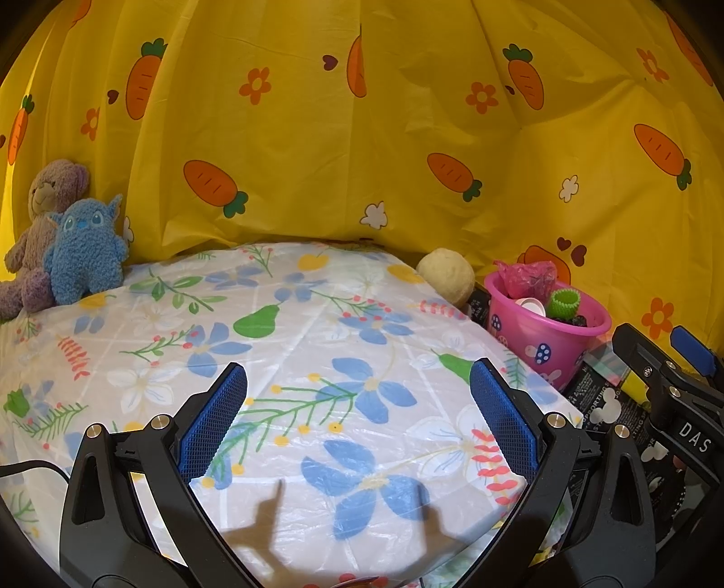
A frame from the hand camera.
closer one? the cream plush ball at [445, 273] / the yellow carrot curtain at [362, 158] The yellow carrot curtain, by the look of it.
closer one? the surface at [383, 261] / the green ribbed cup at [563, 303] The green ribbed cup at [563, 303], by the look of it.
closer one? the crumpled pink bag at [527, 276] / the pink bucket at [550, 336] The pink bucket, by the look of it.
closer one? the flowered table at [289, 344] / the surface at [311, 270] The flowered table at [289, 344], by the look of it.
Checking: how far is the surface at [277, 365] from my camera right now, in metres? Somewhere near 0.297 metres.
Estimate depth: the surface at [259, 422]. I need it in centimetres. Maybe 22.3 centimetres.
